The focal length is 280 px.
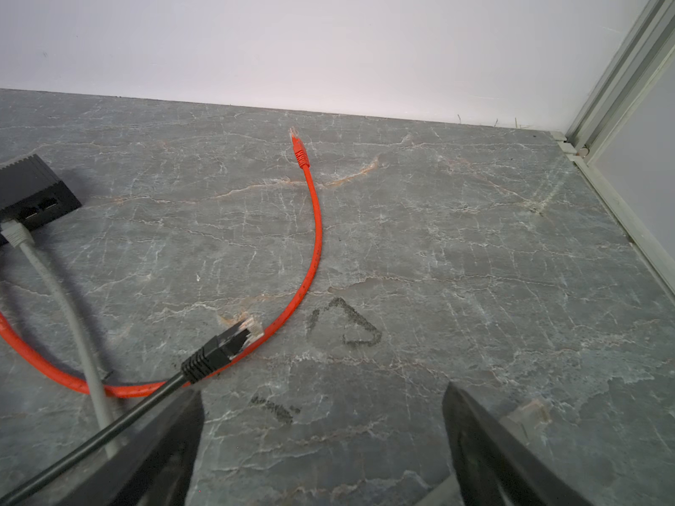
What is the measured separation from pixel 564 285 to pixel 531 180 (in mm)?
128

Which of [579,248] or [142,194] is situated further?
[142,194]

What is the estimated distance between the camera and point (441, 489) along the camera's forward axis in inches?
5.63

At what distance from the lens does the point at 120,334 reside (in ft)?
0.60

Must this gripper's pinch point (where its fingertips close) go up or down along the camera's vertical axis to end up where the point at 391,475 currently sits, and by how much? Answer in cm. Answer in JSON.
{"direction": "down", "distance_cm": 5.5}

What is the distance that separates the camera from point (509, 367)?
0.598 ft

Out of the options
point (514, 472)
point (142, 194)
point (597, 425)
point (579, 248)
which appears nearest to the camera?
point (514, 472)

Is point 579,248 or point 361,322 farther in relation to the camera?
point 579,248

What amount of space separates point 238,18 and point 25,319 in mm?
370

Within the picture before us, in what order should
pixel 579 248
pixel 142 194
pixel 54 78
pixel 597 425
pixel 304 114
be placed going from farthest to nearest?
pixel 54 78, pixel 304 114, pixel 142 194, pixel 579 248, pixel 597 425

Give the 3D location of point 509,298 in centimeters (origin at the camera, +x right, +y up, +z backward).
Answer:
(12.3, -3.0, -21.3)

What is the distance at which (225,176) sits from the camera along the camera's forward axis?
11.42 inches

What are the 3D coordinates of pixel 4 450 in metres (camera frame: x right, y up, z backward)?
(-0.172, -0.095, -0.141)

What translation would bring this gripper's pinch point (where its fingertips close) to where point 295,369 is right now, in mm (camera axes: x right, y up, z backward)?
(-20, -19, -78)

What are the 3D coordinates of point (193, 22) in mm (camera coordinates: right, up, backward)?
(-188, 283, -352)

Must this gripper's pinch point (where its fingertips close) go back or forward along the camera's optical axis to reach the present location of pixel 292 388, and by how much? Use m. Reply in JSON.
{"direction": "forward", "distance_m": 0.071}

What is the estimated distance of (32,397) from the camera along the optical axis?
157 millimetres

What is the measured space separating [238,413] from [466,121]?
1.411ft

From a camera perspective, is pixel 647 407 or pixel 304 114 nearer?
pixel 647 407

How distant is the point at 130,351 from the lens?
0.574 ft

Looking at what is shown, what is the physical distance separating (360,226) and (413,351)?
10.8cm

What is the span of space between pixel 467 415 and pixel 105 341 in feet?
0.69

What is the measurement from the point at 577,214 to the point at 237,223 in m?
0.31

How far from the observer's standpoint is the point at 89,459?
14.1cm

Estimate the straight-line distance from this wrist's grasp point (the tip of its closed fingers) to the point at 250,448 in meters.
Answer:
0.08

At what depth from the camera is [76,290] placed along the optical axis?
0.20 meters

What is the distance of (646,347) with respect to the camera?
7.68 inches
